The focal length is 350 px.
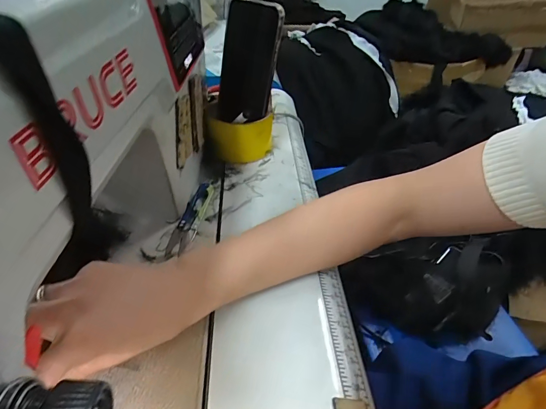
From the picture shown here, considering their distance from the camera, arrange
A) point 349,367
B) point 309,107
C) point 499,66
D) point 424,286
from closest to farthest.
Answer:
point 349,367 → point 424,286 → point 309,107 → point 499,66

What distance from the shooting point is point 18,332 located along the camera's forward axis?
0.124 meters

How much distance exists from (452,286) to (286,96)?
17.41 inches

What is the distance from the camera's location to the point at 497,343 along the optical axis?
1.884 ft

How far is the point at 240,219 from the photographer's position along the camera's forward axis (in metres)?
0.373

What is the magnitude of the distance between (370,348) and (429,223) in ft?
1.169

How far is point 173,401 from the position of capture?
231 millimetres

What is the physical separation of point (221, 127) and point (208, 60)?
0.407m

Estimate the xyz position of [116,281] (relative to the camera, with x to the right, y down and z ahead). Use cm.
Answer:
(-11.1, 5.4, 24.4)

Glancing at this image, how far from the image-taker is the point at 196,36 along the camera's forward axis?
34.4 cm

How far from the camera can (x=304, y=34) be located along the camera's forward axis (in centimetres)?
130.6

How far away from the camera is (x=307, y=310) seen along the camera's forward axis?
0.286 meters

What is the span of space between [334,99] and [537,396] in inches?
42.09

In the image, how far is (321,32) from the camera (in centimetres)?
107.0

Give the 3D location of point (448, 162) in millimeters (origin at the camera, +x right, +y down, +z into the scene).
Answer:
(150, -36, 295)

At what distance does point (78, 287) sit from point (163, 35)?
0.184 metres

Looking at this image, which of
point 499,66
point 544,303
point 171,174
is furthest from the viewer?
point 499,66

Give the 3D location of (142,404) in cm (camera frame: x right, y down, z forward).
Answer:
(-8.7, 13.3, 22.9)

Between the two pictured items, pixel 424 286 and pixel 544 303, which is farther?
pixel 544 303

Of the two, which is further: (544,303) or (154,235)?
(544,303)

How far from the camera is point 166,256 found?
329 millimetres

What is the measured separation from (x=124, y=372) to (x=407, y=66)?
1783mm

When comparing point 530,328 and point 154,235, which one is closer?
point 154,235
